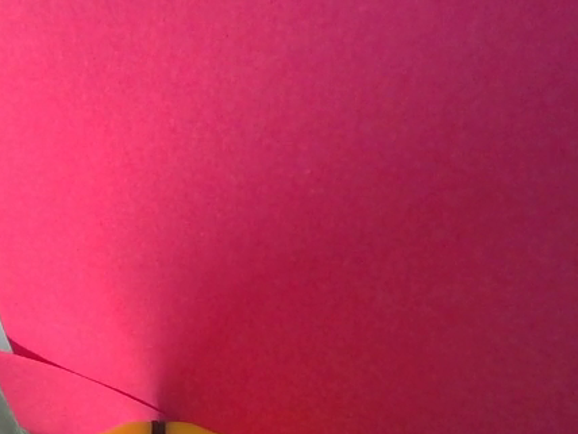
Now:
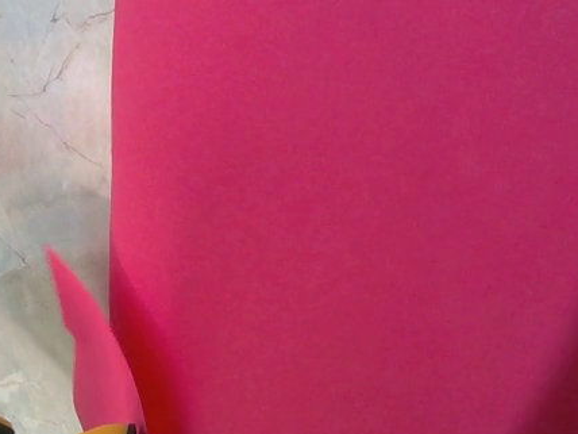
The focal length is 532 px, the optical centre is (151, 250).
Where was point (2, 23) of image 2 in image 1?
out of view
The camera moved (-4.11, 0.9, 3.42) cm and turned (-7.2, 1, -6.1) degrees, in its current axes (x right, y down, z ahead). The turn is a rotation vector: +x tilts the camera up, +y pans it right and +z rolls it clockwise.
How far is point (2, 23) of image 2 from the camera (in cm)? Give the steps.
Same point in image 1: out of view, so can't triangulate
Depth ≈ 13.2 cm
